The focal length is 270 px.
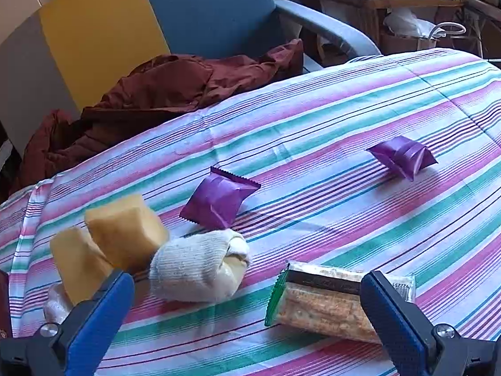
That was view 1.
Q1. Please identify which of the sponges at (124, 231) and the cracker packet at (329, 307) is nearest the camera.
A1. the cracker packet

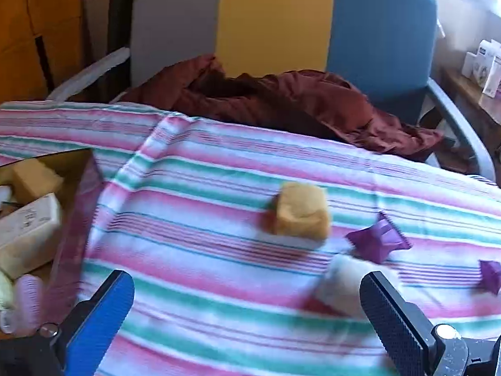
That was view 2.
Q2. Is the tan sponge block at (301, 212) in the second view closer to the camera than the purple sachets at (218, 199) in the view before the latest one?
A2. no

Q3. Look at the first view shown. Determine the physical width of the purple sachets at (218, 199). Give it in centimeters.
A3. about 4.4cm

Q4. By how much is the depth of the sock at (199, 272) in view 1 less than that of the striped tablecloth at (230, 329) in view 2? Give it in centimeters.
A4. 3.3cm

